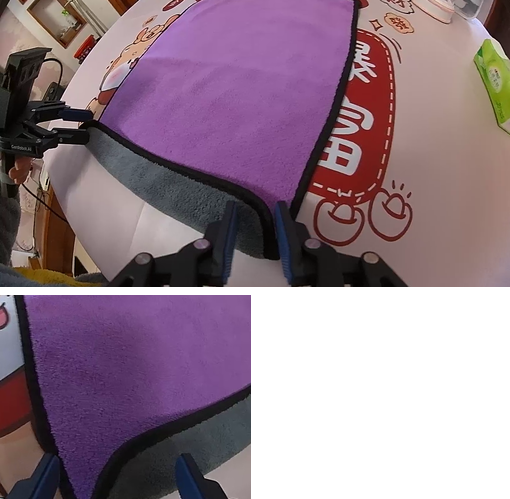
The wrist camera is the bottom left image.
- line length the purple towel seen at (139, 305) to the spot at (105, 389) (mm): 78
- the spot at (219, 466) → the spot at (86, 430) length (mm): 100
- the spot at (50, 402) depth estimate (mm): 140
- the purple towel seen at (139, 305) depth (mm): 181
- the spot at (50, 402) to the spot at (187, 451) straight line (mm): 90
